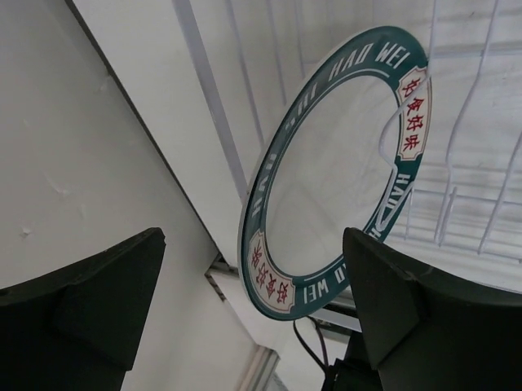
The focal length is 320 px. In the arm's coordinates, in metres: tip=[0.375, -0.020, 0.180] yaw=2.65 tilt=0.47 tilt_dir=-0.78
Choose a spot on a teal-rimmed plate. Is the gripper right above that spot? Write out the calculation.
Teal-rimmed plate: pixel (326, 163)
Going straight down, the gripper lands at: (250, 234)
Error right in the image ≈ 0.015 m
Error up in the image ≈ 0.000 m
Image right, in the arm's axes = (cos(yaw), sin(yaw)) = (cos(2.65), sin(2.65)) = (-0.882, 0.472)
Image up, in the arm's axes = (-sin(yaw), cos(yaw)) = (-0.472, -0.882)
Move = error right * image right + error up * image up = 0.015 * (-0.882, 0.472) + 0.000 * (-0.472, -0.882) = (-0.013, 0.007) m
Goal = tip + move = (0.375, -0.020) + (-0.013, 0.007) = (0.362, -0.013) m
Distance to move = sqrt((-0.013)^2 + 0.007^2) = 0.015 m
Lined up (within 0.02 m)? 0.015 < 0.02, so yes
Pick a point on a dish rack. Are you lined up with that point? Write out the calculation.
Dish rack: pixel (465, 187)
Going straight down, the gripper lands at: (250, 234)
Error right in the image ≈ 0.112 m
Error up in the image ≈ -0.058 m, after correcting for the viewing angle (in raw pixels, the point is above the landing spot)
Image right, in the arm's axes = (cos(yaw), sin(yaw)) = (cos(2.65), sin(2.65)) = (-0.882, 0.472)
Image up, in the arm's axes = (-sin(yaw), cos(yaw)) = (-0.472, -0.882)
Move = error right * image right + error up * image up = 0.112 * (-0.882, 0.472) + (-0.058) * (-0.472, -0.882) = (-0.071, 0.104) m
Goal = tip + move = (0.375, -0.020) + (-0.071, 0.104) = (0.304, 0.084) m
Distance to move = sqrt((-0.071)^2 + 0.104^2) = 0.126 m
Lined up (within 0.02 m)? 0.126 >= 0.02, so no
